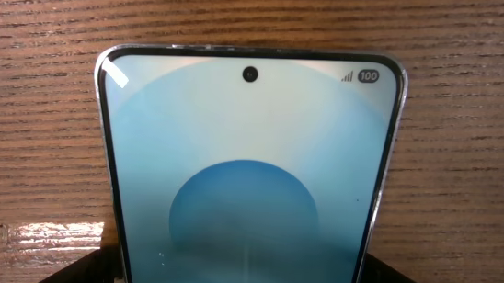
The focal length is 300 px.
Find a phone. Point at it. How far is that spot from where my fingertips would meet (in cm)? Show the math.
Where the fingertips would meet: at (233, 267), depth ≈ 9.5 cm
Phone: at (248, 130), depth ≈ 7.2 cm
Forward = object depth - fingertip depth = 7.2 - 9.5 = -2.3 cm
Right of the fingertips ≈ 0.4 cm
Down from the fingertips ≈ -4.1 cm
Total distance = sqrt(forward^2 + right^2 + down^2) = sqrt((-2.3)^2 + 0.4^2 + (-4.1)^2) = 4.7 cm
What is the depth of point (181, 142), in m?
0.074
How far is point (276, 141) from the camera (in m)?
0.073
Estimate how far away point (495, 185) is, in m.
0.088
